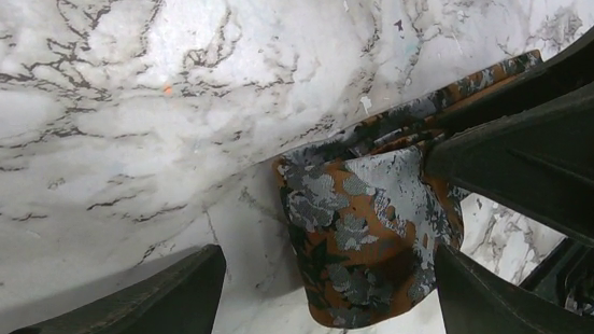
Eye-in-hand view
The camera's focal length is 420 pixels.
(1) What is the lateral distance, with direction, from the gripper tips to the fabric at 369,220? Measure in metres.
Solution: 0.014 m to the right
